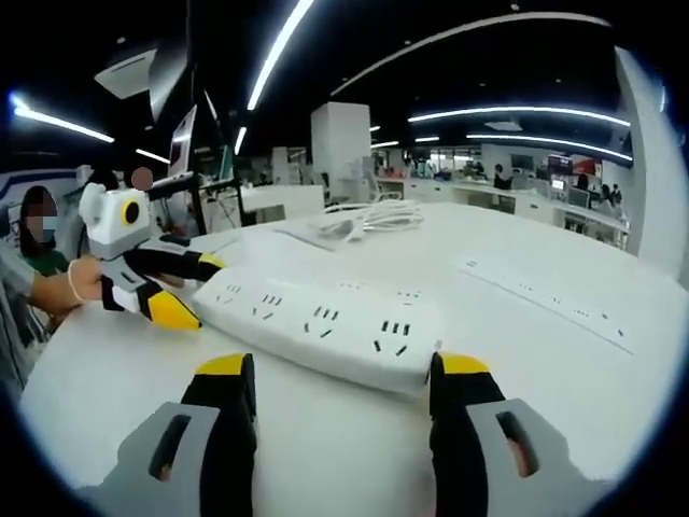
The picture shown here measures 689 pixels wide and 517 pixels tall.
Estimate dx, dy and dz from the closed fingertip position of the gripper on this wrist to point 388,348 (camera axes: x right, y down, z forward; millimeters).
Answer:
(13, -7, -15)

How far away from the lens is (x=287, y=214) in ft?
6.678

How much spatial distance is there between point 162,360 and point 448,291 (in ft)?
0.898

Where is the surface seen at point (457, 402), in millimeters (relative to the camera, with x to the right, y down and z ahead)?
(40, 51, 61)

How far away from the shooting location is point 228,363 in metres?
0.093

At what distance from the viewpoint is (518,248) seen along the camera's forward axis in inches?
12.58

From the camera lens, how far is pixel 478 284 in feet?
0.719

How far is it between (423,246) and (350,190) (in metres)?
3.946

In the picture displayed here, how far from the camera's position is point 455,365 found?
8.4 centimetres

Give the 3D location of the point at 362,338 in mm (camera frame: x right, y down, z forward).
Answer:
(11, 45, 121)

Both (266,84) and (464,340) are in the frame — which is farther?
(266,84)

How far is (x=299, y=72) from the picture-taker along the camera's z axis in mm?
2928

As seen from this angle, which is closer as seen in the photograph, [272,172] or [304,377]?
[304,377]

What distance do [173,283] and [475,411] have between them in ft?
0.955

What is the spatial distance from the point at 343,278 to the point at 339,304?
0.108m

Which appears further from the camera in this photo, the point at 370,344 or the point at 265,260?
the point at 265,260

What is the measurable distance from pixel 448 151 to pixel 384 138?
5.243 feet

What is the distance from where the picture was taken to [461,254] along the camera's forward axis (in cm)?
30.4

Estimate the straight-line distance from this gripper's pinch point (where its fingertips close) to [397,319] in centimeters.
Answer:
2.8

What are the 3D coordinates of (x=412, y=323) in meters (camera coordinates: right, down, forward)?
(0.041, 0.039, 0.125)

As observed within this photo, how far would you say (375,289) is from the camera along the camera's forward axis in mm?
228

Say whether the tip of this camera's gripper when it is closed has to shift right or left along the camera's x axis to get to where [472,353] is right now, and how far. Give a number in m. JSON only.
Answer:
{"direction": "right", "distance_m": 0.079}

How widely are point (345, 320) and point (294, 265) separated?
17.9 cm

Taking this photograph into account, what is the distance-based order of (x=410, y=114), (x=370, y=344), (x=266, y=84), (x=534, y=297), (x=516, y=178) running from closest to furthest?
(x=370, y=344), (x=534, y=297), (x=516, y=178), (x=266, y=84), (x=410, y=114)

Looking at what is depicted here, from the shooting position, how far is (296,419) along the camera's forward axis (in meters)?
0.096

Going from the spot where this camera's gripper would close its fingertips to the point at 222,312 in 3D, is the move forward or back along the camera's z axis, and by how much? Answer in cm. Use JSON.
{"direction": "forward", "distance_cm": 2.9}

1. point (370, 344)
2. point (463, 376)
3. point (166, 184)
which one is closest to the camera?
point (463, 376)
